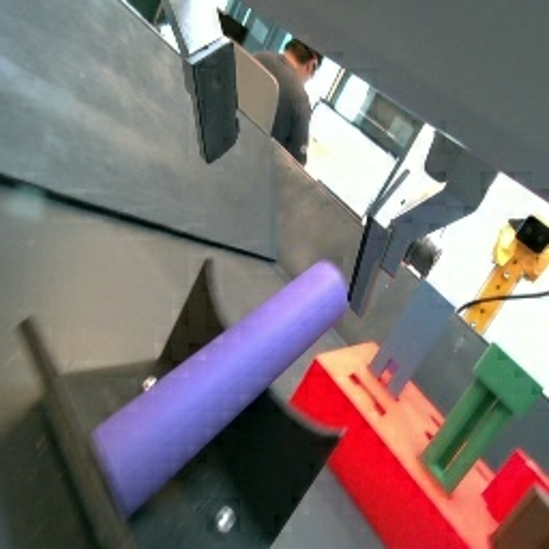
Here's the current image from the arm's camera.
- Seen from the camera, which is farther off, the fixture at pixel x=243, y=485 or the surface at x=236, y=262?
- The surface at x=236, y=262
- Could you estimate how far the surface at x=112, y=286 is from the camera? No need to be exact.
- Approximately 28 cm
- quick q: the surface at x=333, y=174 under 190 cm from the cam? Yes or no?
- No
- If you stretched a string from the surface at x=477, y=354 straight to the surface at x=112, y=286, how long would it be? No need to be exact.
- Approximately 53 cm
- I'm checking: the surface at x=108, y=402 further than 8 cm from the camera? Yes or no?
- Yes
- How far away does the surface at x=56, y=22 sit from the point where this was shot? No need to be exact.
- Approximately 33 cm
